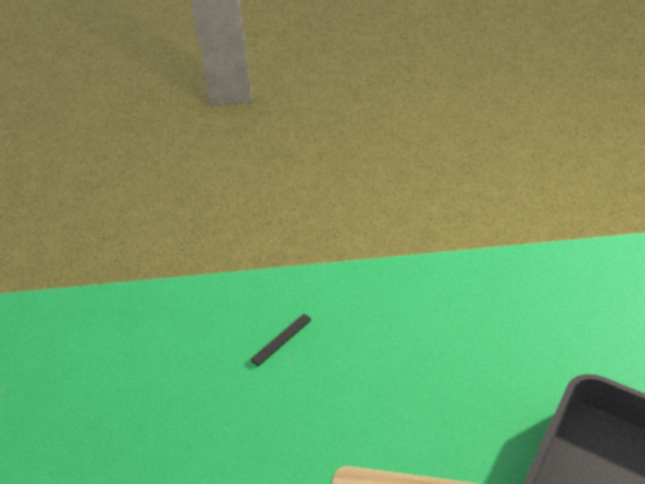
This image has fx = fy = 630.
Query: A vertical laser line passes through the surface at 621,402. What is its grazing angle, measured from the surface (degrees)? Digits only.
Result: 0
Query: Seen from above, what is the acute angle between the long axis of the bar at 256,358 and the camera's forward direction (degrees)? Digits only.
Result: 44
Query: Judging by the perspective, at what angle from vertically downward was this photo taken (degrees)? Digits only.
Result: 50
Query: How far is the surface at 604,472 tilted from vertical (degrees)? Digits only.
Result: 90
